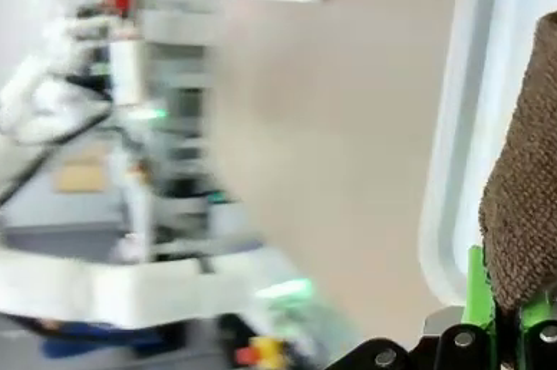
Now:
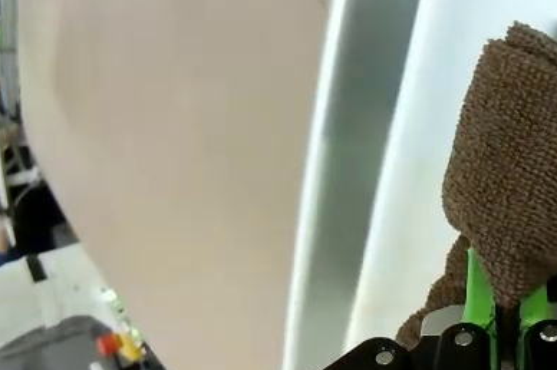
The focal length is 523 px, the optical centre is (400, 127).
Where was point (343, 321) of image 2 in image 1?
[477, 142]
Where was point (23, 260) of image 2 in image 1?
[190, 259]
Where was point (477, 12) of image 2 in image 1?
out of view
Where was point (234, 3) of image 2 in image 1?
out of view
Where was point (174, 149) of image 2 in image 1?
[369, 91]
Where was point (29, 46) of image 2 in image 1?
[223, 84]
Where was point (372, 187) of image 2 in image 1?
[492, 50]
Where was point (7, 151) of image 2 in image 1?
[153, 224]
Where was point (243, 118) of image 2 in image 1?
[421, 47]
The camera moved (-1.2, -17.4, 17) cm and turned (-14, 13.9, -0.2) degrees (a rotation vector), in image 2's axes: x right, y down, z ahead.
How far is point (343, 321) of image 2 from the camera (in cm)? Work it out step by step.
Same point in image 1: (477, 142)
Lens distortion: too large to triangulate
Depth ≈ 22.4 cm
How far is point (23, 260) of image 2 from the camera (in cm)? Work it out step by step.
Same point in image 1: (190, 259)
Lens distortion: too large to triangulate
Depth ≈ 65.2 cm
